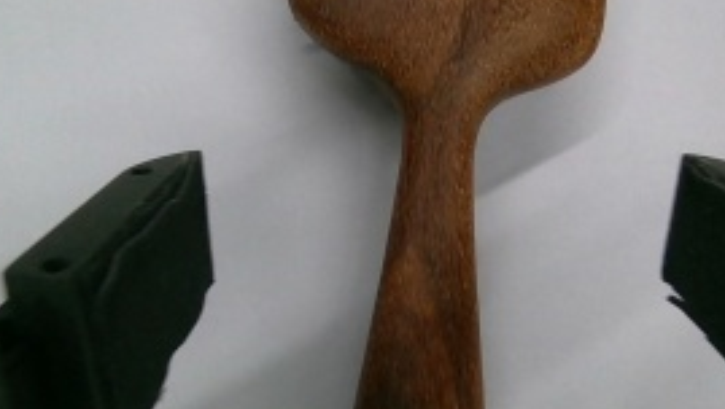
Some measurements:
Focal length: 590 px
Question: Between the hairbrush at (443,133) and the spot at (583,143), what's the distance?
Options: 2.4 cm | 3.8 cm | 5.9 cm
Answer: 5.9 cm

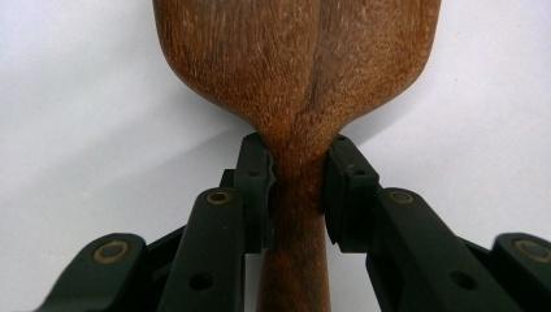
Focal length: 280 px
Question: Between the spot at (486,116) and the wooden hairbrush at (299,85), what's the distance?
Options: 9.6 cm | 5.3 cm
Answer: 9.6 cm

